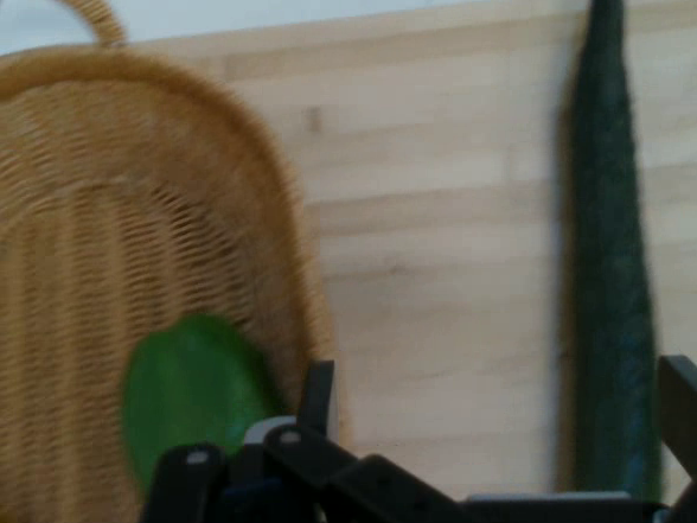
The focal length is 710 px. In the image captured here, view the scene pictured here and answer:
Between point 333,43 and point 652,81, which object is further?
point 333,43

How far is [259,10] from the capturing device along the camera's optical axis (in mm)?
527

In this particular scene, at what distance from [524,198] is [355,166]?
103mm

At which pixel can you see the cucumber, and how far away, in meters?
(606,303), 0.356 meters

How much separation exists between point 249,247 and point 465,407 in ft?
0.482

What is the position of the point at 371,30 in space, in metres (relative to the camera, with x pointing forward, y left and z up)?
(0.480, -0.015, 0.155)

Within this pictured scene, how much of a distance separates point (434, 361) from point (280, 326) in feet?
0.278

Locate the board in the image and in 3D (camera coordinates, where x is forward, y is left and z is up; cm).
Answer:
(441, 267), at (40.5, -5.3, -0.3)

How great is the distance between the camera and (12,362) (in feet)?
1.304

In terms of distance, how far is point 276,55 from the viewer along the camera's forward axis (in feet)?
1.577

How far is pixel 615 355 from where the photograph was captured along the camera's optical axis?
0.345m

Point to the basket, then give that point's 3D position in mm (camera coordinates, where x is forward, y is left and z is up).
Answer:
[96,209], at (430, 150, 31)

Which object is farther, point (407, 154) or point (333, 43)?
point (333, 43)

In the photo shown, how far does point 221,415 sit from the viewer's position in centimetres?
30.4

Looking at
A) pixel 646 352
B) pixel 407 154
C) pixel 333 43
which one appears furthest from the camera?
pixel 333 43

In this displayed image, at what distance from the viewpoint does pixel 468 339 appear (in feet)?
1.267

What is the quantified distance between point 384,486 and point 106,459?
301 millimetres

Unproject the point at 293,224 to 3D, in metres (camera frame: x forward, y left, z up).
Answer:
(0.338, 0.026, 0.017)

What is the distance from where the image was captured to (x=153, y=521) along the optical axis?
0.104m

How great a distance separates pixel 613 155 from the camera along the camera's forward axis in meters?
0.379
